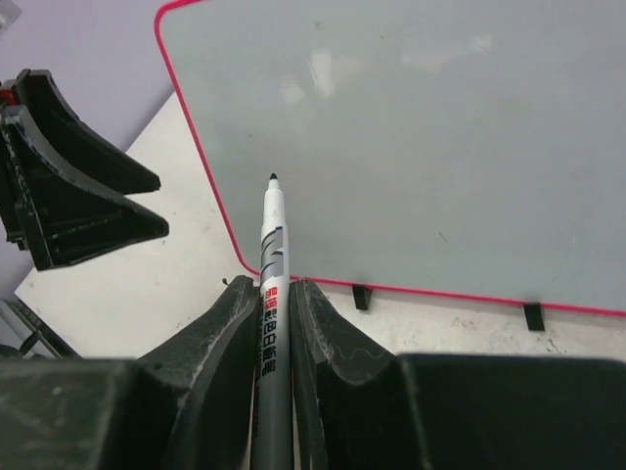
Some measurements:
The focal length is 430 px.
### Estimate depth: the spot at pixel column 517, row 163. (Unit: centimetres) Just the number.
32

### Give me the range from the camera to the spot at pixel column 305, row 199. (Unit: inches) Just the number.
16

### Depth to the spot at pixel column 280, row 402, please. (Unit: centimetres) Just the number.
10

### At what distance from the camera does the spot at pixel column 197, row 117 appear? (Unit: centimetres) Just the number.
40

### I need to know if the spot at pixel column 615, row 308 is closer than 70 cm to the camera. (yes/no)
Yes

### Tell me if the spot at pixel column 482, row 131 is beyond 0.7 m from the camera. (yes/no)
No

